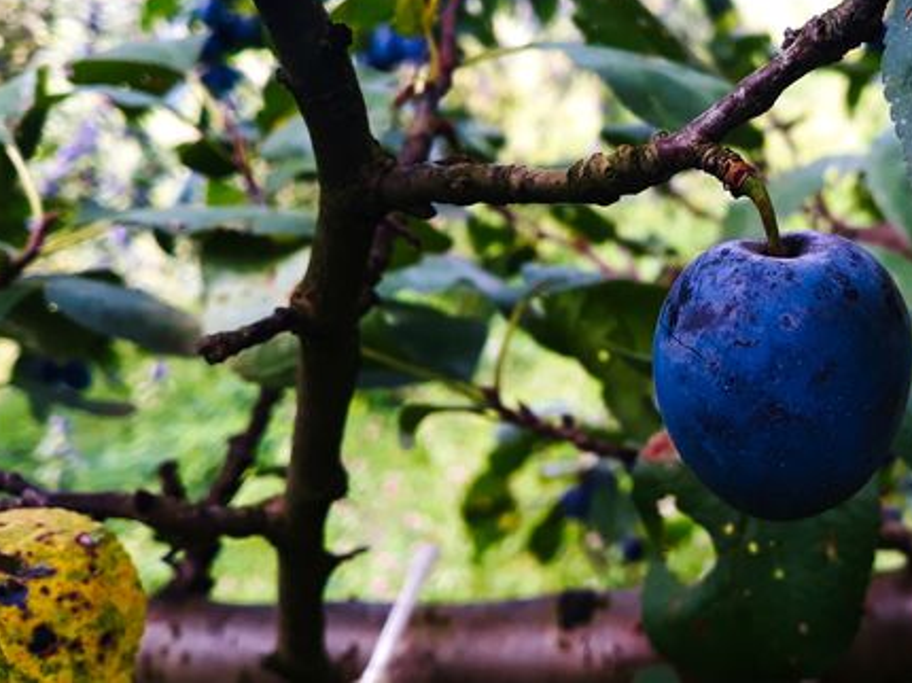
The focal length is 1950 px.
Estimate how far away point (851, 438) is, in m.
0.26
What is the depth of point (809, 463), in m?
0.26
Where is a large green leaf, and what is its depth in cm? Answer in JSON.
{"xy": [599, 11], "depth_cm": 40.1}
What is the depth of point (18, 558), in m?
0.28
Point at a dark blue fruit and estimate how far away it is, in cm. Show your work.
Pixel: (783, 372)
Edges: (773, 518), (794, 234)
Size in pixels = √((794 - 773)² + (518 - 234)²) = 285 px
True size ≈ 3.8 cm
Depth = focal length × true size / size in pixels = 1950 × 3.8 / 285 = 26.0 cm
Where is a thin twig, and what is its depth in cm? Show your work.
Pixel: (556, 429)
Edges: (482, 399), (635, 459)
Size in pixels = √((635 - 482)² + (459 - 399)²) = 164 px
True size ≈ 3.4 cm
Depth = focal length × true size / size in pixels = 1950 × 3.4 / 164 = 40.4 cm
